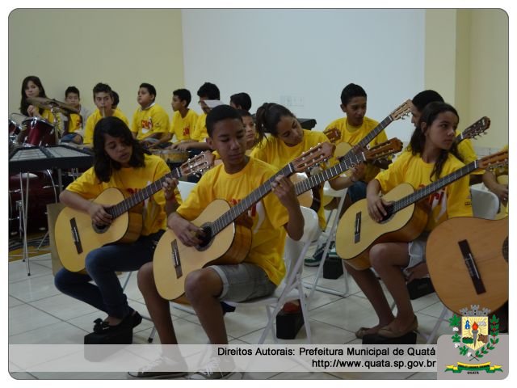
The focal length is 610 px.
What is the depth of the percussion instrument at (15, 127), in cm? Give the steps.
Edge pixels: (10, 118), (10, 135)
Real size ~ 14.7 cm
Apparent size = 135 - 118 = 17 px
Depth = focal length * real size / apparent size = 610 * 14.7 / 17 = 527.5 cm
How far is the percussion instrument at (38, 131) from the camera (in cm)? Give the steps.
Edge pixels: (21, 131), (54, 131)
Real size ~ 26.1 cm
Apparent size = 54 - 21 = 33 px
Depth = focal length * real size / apparent size = 610 * 26.1 / 33 = 482.5 cm
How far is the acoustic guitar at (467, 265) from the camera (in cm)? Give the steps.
Edge pixels: (462, 217), (462, 315)
Real size ~ 35.2 cm
Apparent size = 315 - 217 = 98 px
Depth = focal length * real size / apparent size = 610 * 35.2 / 98 = 219.1 cm
